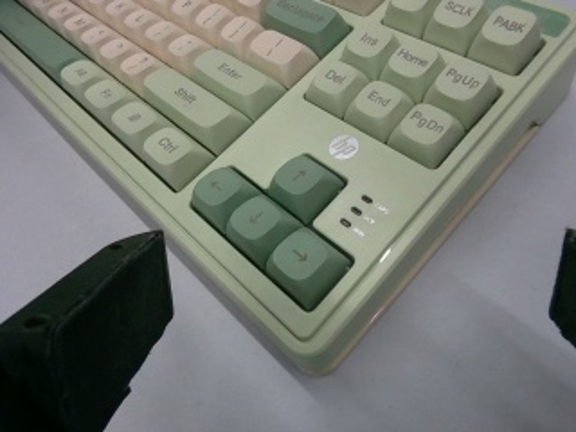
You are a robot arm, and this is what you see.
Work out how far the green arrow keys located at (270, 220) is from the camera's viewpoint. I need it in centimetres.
About 11.5 centimetres from the camera.
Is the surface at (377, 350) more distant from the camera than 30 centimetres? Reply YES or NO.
NO
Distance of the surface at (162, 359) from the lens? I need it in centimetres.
That's 13.2 centimetres.
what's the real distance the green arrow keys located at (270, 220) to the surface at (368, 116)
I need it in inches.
About 1.9 inches.
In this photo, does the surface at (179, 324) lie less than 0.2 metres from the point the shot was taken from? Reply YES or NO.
YES
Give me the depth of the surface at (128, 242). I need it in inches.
3.4 inches.
